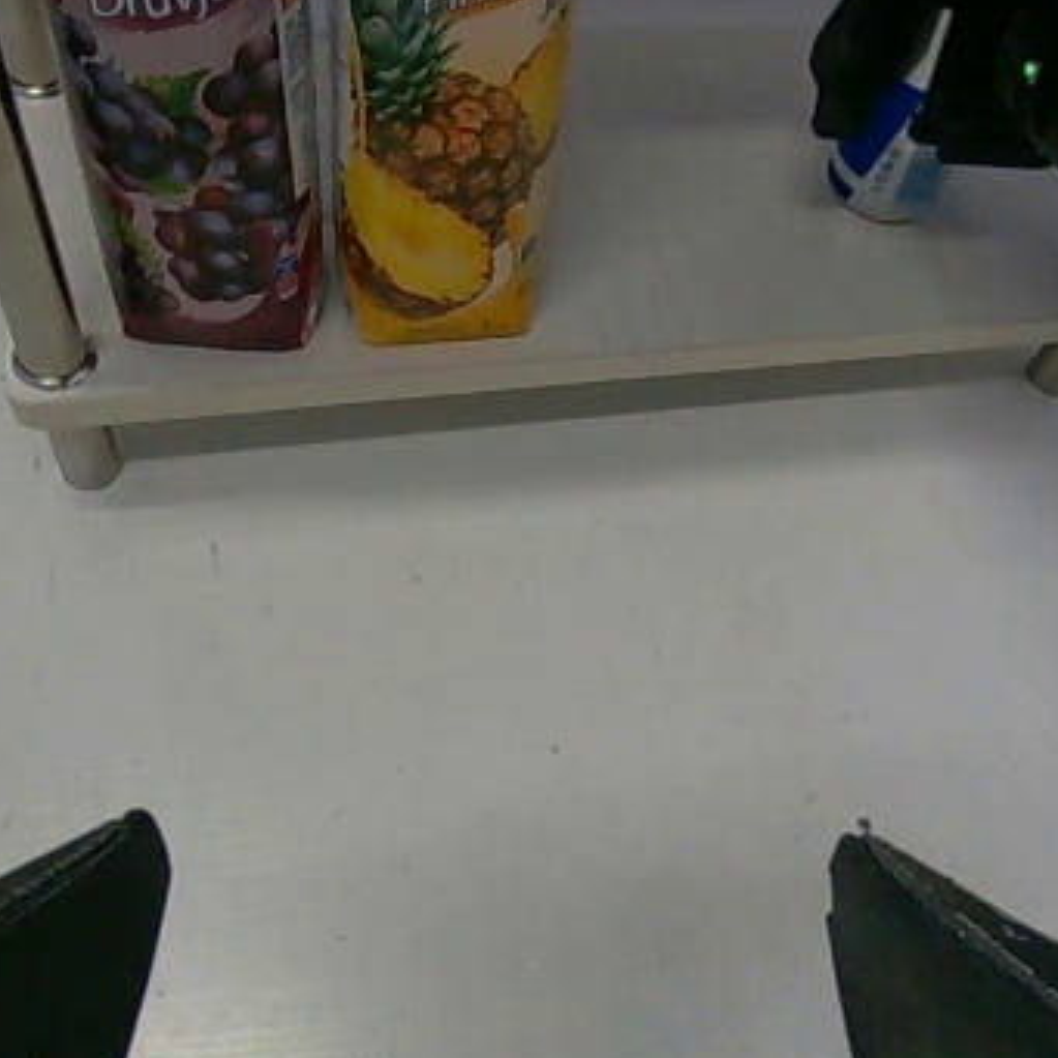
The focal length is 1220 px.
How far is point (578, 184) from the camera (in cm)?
52.3
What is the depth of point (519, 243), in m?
0.44
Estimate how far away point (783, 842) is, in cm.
47.2
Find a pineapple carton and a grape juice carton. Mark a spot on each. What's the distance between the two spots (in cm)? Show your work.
Pineapple carton: at (454, 44), depth: about 35.4 cm
Grape juice carton: at (184, 51), depth: about 33.9 cm
Offset in the image plane: about 7.6 cm
Depth offset = 35.4 - 33.9 = 1.5 cm
Distance = sqrt(offset in the image plane^2 + depth offset^2) = sqrt(7.6^2 + 1.5^2) = 7.7 cm
